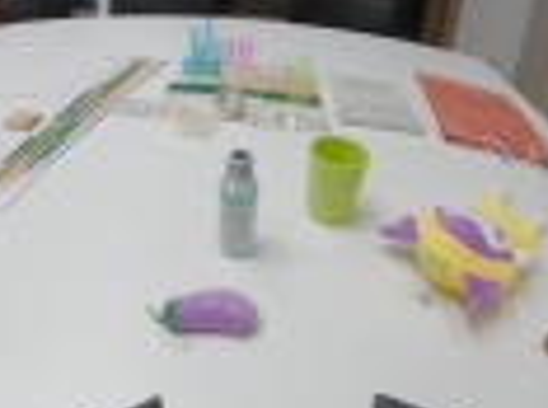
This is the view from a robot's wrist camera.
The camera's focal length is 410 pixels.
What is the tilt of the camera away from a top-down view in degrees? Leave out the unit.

52

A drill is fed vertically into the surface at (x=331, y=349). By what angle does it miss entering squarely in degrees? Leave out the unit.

0

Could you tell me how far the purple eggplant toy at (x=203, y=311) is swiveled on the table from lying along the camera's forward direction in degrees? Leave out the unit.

83

